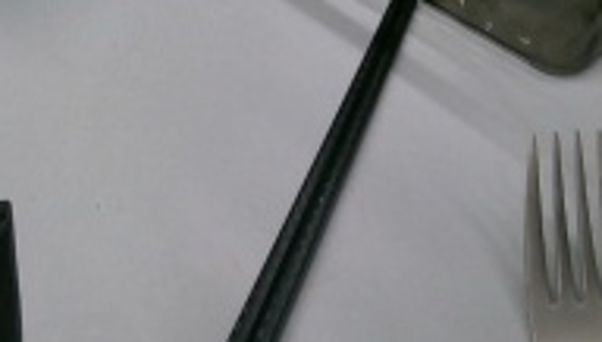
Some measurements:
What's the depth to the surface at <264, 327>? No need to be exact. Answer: 0.17 m
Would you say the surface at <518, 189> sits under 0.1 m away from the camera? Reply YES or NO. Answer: NO
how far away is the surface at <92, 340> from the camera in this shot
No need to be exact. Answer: 0.17 m
